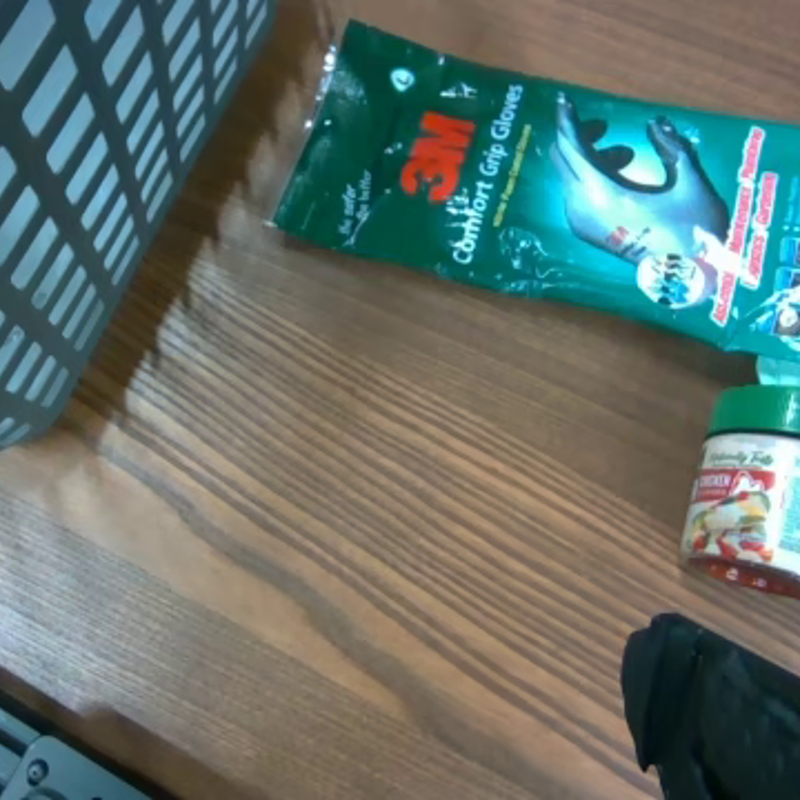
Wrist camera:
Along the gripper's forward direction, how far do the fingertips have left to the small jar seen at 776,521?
18cm
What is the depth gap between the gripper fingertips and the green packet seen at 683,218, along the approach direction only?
30cm
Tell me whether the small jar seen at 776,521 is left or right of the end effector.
right
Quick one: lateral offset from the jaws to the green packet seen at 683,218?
20cm right
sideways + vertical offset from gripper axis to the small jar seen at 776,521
20cm right, then 11cm down
